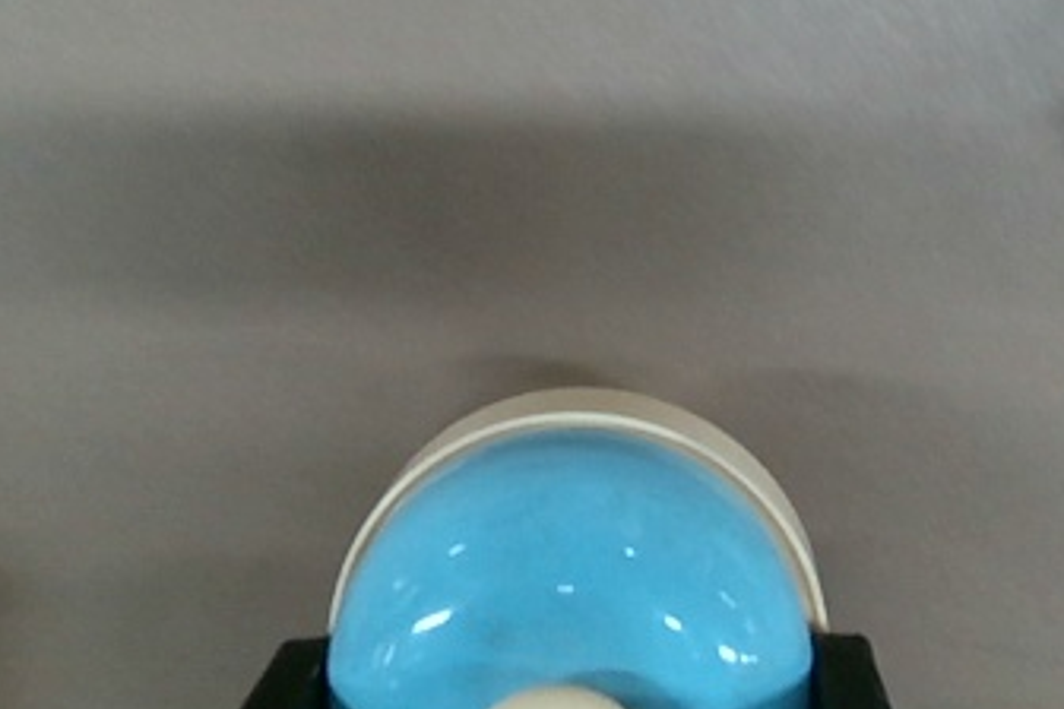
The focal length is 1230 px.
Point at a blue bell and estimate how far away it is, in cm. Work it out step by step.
Pixel: (568, 701)
Edges: (333, 636), (805, 692)
Span in pixels = √((805 − 333)² + (692 − 636)²) = 475 px
Physical span ≈ 5.3 cm
Depth = focal length × physical span / span in pixels = 1230 × 5.3 / 475 = 13.7 cm
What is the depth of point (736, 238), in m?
0.20
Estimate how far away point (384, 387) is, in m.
0.20
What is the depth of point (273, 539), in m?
0.20
